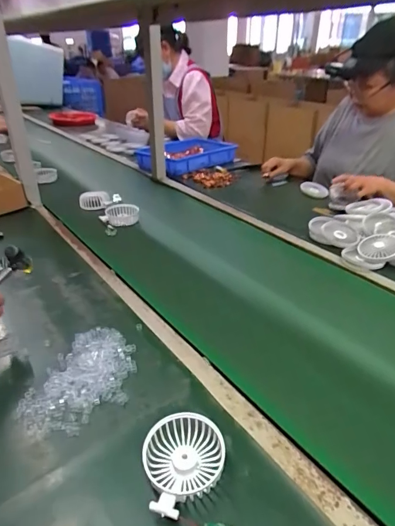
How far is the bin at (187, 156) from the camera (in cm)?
150.4
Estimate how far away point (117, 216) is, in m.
1.016
